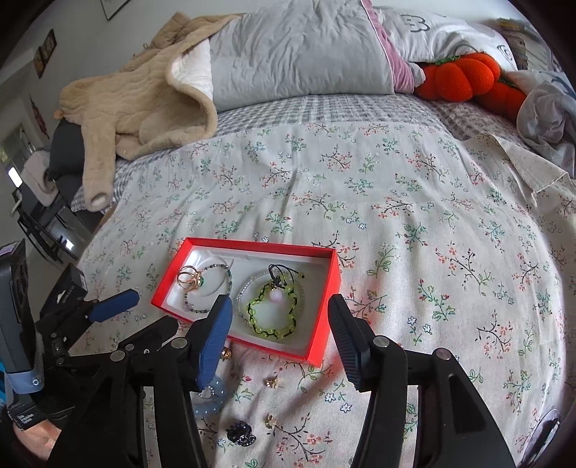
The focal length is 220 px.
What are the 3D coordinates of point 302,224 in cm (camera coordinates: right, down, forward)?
(2.7, -2.4, 28.1)

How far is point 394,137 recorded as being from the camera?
0.329m

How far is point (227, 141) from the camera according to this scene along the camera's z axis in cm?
44.1

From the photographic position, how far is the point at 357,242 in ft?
0.808

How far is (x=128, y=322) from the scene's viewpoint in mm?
257

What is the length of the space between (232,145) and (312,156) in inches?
7.09

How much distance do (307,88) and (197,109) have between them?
1.143 ft

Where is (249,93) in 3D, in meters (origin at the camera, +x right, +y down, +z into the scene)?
(-0.103, -0.483, 0.589)

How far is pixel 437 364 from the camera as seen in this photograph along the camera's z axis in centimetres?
5.5

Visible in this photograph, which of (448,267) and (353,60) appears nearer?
(448,267)

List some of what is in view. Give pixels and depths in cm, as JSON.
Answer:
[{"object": "bed", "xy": [413, 223], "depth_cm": 23.6}, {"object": "grey pillow", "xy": [306, 54], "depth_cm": 45.6}, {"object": "beige fleece blanket", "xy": [143, 97], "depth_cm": 66.2}]

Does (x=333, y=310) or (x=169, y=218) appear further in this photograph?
(x=169, y=218)

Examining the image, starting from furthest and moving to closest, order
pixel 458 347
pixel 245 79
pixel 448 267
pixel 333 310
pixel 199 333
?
pixel 245 79 > pixel 448 267 > pixel 458 347 > pixel 333 310 > pixel 199 333

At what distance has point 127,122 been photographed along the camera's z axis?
0.695 meters

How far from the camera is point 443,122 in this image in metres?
0.394

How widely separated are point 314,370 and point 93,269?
50.1 cm

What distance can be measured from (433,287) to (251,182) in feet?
1.136

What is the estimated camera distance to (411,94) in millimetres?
496
